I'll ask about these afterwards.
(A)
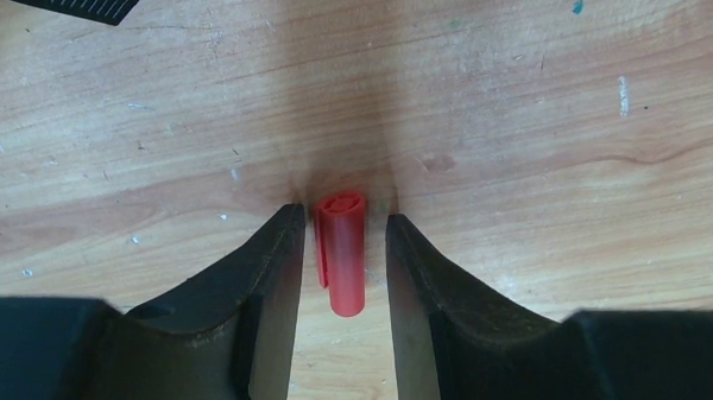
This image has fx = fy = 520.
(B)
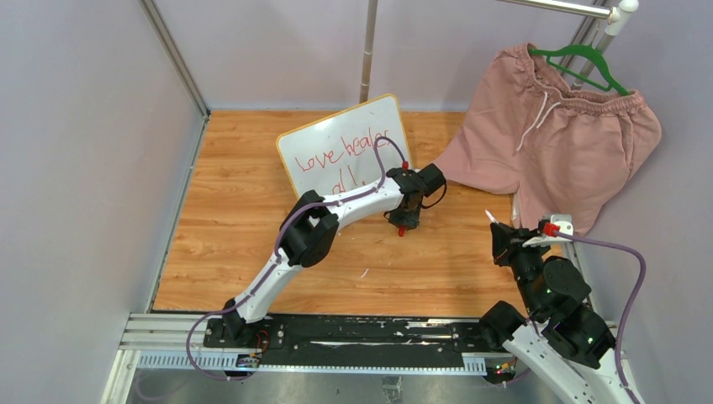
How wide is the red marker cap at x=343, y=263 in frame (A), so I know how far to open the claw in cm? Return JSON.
{"value_cm": 1.4}
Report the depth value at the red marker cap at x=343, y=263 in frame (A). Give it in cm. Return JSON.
{"value_cm": 14.9}
